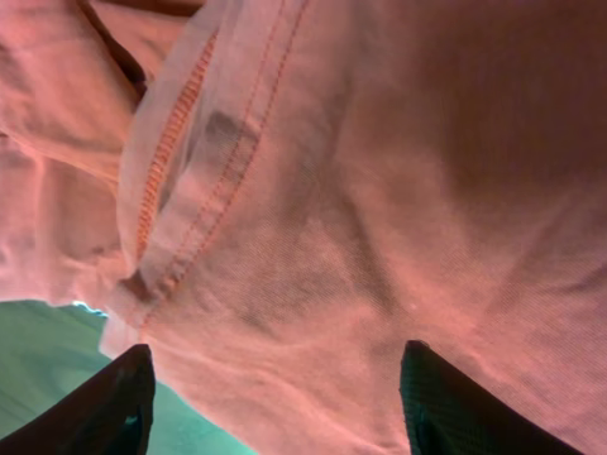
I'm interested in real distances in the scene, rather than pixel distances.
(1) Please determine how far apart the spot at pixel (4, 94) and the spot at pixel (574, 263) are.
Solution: 21.2 cm.
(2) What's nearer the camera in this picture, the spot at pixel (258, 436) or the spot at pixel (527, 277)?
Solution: The spot at pixel (527, 277).
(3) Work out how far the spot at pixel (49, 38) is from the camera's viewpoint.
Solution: 14.5 cm.
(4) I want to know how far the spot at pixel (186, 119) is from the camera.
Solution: 14.2 cm.
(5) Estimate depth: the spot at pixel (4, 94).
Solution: 15.5 cm.
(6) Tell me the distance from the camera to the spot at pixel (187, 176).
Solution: 13.9 cm.
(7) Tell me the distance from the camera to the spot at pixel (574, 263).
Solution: 12.7 cm.
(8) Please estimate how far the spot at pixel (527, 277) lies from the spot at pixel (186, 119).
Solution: 12.4 cm.
